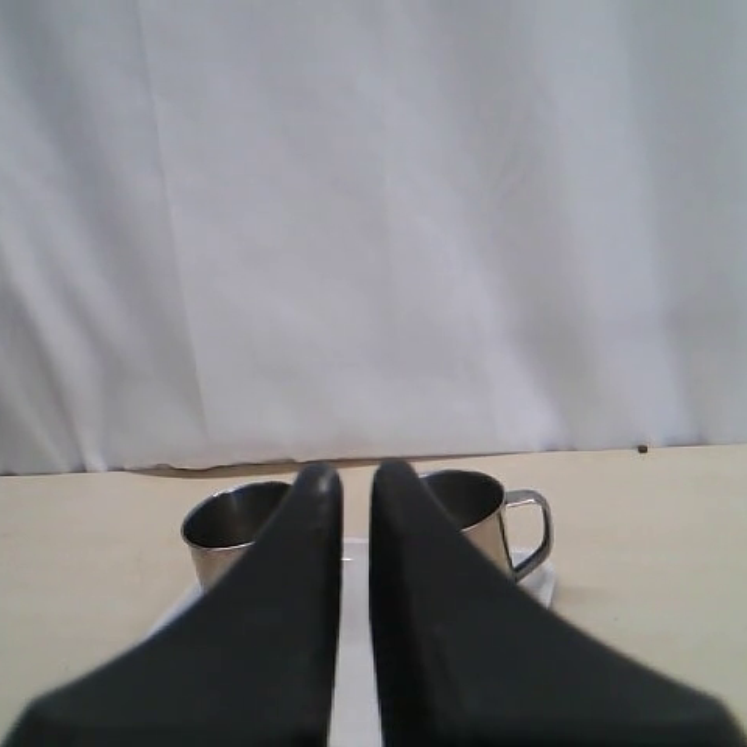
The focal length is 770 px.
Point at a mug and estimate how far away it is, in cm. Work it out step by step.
Position in the image: (475, 498)
Endpoints: (453, 470), (547, 556)
Apparent size = √((547 - 453)² + (556 - 470)²) = 127 px
Physical size ≈ 7.9 cm
Distance = focal length × physical size / apparent size = 770 × 7.9 / 127 = 47.9 cm
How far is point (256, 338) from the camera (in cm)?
72.2
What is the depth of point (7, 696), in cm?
50.9
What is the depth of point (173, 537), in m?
0.672
